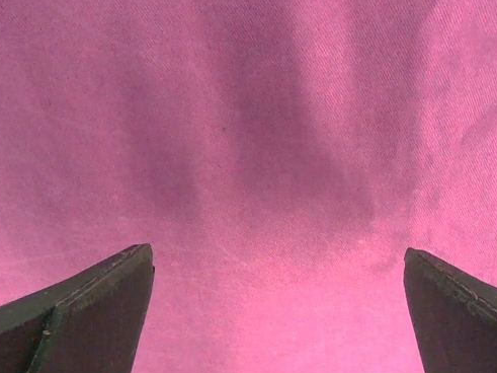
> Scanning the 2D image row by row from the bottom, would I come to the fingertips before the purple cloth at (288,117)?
yes
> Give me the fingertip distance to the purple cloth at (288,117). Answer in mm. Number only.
47
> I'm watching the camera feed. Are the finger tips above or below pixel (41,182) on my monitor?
below
